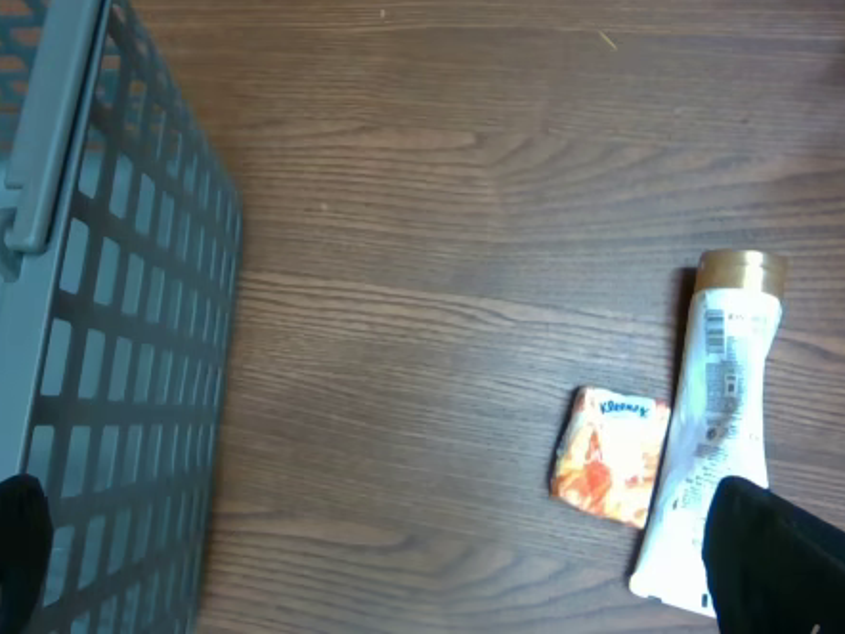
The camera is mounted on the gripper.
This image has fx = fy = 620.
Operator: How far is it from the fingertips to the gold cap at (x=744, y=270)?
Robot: Roughly 34.5 centimeters.
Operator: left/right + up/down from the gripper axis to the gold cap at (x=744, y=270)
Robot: Right by 21.8 centimeters; down by 7.4 centimeters.
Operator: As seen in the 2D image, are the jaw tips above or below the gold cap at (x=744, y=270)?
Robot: Below.
